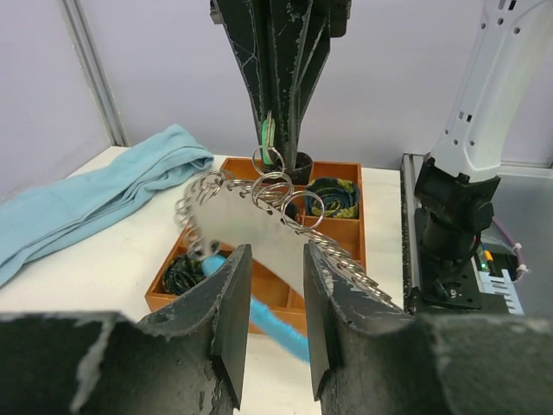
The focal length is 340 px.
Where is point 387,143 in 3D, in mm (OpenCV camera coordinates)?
(232, -138, 739)

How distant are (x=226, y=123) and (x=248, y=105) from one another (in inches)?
2.97

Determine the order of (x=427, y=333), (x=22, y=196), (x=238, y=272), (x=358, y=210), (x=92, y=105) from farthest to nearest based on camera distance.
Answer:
1. (x=92, y=105)
2. (x=22, y=196)
3. (x=358, y=210)
4. (x=238, y=272)
5. (x=427, y=333)

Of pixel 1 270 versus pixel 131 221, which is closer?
pixel 1 270

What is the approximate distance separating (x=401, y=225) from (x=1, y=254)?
0.62 m

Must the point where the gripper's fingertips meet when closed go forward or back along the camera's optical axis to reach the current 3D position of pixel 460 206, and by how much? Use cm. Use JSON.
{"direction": "forward", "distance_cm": 23.9}

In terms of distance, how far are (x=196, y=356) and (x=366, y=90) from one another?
708 millimetres

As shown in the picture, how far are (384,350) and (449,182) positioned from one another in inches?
15.67

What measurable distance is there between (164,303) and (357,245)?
268mm

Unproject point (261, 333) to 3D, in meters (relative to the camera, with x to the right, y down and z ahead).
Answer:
(-0.024, 0.150, 0.401)

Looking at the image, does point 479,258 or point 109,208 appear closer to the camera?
point 479,258

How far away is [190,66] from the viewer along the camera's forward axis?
29.17 inches

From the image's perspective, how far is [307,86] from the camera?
0.19 metres

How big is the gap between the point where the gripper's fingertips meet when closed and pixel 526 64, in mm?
324

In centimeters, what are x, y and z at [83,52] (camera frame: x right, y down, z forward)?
(-45.2, -35.2, 76.0)

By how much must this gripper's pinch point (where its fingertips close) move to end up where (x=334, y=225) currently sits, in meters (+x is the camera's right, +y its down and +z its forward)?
(0.080, 0.008, 0.347)

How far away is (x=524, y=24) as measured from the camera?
294 mm

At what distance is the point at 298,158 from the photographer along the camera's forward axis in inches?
24.05

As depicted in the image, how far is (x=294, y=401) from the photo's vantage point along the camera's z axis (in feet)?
1.11

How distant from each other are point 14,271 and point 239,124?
514 millimetres

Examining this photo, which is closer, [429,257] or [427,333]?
[427,333]

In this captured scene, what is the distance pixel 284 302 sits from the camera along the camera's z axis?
43.3 centimetres

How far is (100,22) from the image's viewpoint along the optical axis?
0.73 m

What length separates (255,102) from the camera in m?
0.16

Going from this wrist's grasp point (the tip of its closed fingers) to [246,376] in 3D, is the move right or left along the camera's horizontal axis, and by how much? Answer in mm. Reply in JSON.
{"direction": "left", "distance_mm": 36}

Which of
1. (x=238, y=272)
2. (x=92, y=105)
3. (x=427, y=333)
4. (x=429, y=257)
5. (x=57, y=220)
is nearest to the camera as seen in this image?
(x=427, y=333)

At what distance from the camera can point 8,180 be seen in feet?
2.10
